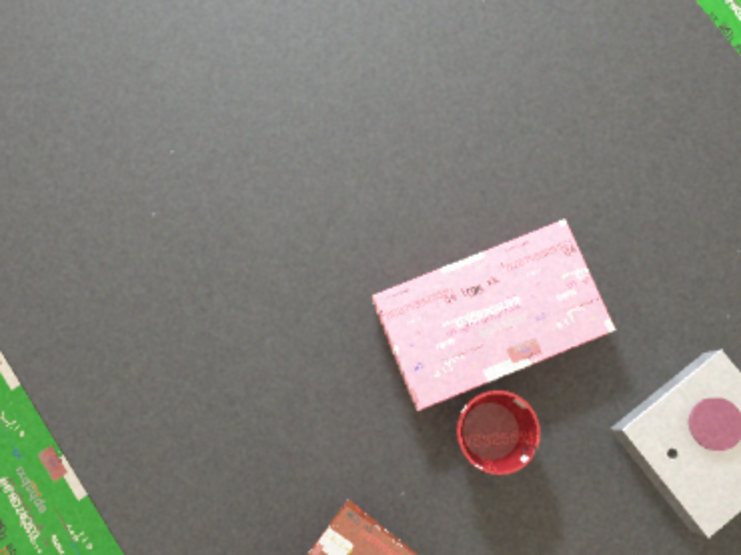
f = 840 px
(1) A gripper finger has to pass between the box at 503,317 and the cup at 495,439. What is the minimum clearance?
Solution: 7 millimetres
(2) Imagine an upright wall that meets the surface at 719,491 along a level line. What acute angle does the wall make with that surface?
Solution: 90 degrees
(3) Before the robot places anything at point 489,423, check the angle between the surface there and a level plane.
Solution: 0 degrees
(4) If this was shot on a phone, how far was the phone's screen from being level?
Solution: 9 degrees
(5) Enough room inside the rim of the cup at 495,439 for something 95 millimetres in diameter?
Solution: no
